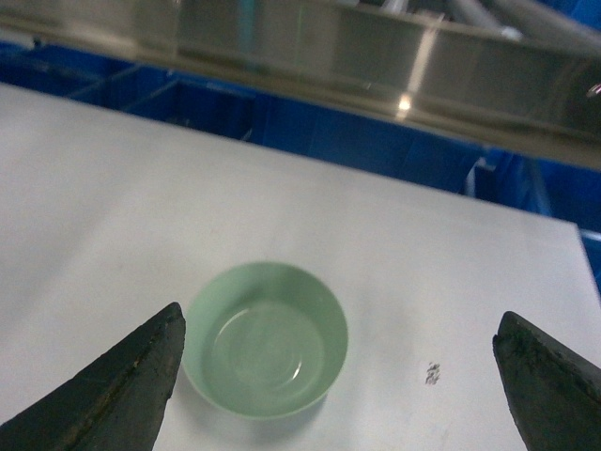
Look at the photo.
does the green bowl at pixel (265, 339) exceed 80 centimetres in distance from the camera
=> no
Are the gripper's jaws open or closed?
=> Wide open
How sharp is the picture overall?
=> Slightly soft and blurry
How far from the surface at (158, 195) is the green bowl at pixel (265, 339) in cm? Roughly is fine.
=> 21 centimetres
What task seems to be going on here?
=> The gripper seems to be moving in to pick up a green bowl from a white table.
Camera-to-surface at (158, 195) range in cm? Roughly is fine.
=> 42 centimetres
